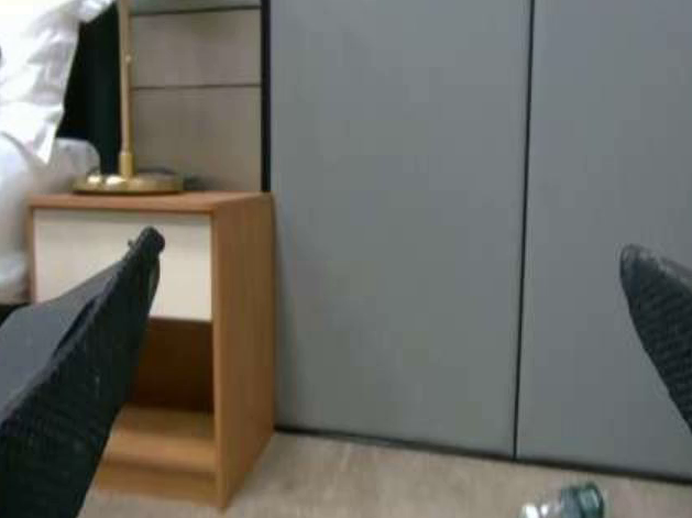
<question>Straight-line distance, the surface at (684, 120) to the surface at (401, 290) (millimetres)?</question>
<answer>591 millimetres</answer>
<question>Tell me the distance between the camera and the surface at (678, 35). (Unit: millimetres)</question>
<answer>976 millimetres</answer>
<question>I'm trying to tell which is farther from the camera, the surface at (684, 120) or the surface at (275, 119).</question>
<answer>The surface at (275, 119)</answer>
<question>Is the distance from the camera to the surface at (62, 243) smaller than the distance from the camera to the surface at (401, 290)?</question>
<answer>Yep</answer>
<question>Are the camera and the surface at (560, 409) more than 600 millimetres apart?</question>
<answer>Yep</answer>
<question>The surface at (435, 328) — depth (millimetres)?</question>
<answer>1145 millimetres</answer>
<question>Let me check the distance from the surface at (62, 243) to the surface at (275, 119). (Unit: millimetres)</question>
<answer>471 millimetres</answer>
